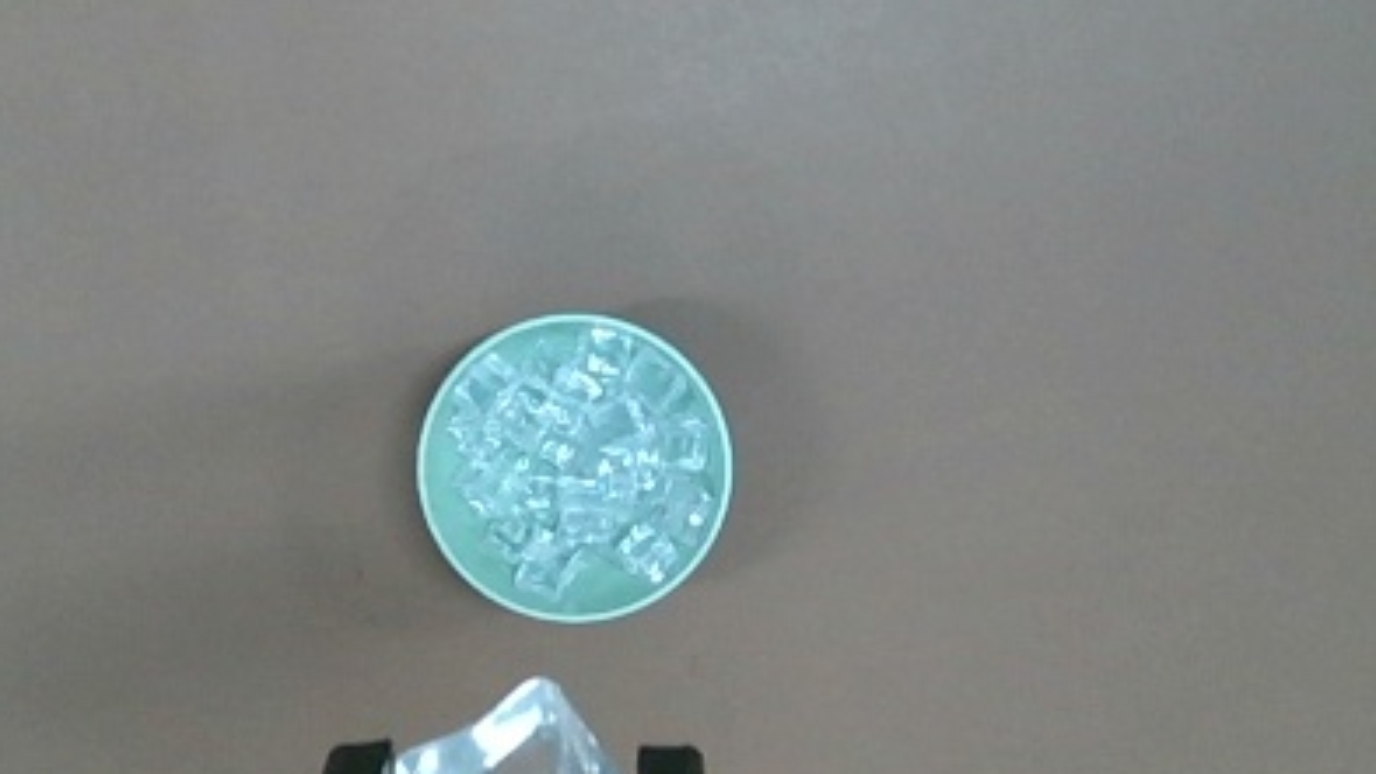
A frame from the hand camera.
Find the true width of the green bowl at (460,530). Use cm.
Around 13.6 centimetres across.
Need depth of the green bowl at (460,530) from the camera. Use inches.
Depth: 23.3 inches.
